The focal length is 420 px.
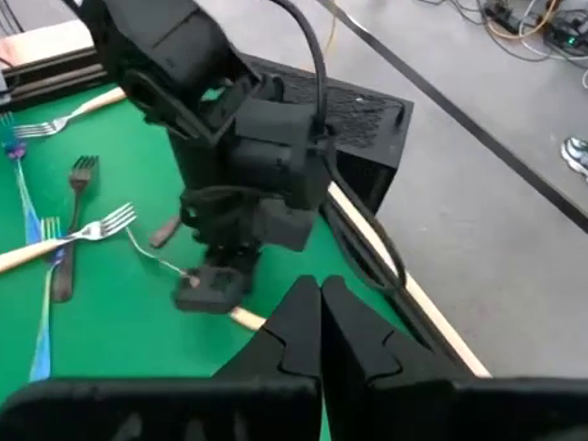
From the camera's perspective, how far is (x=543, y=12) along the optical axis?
2499 millimetres

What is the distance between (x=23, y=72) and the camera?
58.3 centimetres

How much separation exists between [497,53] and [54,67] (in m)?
2.309

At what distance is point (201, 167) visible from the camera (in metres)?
0.317

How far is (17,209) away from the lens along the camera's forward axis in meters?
0.481

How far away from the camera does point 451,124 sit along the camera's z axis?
1.909m

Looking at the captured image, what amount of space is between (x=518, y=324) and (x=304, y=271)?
117.5cm

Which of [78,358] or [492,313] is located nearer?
[78,358]

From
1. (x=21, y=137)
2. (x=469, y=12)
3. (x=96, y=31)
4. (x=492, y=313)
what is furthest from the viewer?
(x=469, y=12)

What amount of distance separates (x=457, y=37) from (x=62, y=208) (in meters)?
2.389

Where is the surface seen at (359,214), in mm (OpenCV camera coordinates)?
(81, -7, 521)

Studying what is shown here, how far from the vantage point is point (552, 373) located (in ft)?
4.212

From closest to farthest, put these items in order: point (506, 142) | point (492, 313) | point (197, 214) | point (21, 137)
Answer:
point (197, 214) → point (21, 137) → point (492, 313) → point (506, 142)

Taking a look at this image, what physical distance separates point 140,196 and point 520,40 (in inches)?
100.24

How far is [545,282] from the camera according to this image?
4.817 feet

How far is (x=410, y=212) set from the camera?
159.8cm

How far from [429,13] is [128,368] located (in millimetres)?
2625

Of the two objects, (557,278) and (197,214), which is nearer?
(197,214)

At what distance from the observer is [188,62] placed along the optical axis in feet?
0.910

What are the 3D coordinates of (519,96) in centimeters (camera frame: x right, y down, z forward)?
(109.9, -60.4, 206.5)

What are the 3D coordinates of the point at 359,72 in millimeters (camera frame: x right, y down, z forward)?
(319, -728, 2062)

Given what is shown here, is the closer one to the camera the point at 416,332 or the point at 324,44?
the point at 416,332

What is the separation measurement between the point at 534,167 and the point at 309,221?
5.755 ft
